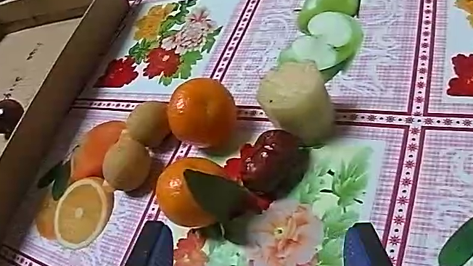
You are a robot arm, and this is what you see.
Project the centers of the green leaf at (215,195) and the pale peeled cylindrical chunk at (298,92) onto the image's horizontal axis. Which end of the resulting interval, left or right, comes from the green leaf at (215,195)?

left

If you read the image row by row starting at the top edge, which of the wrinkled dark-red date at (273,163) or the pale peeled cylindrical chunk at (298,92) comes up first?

the pale peeled cylindrical chunk

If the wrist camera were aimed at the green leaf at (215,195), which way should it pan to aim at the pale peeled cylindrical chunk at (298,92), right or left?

right

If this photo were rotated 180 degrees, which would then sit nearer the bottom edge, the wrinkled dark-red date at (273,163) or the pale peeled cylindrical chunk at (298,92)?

the pale peeled cylindrical chunk

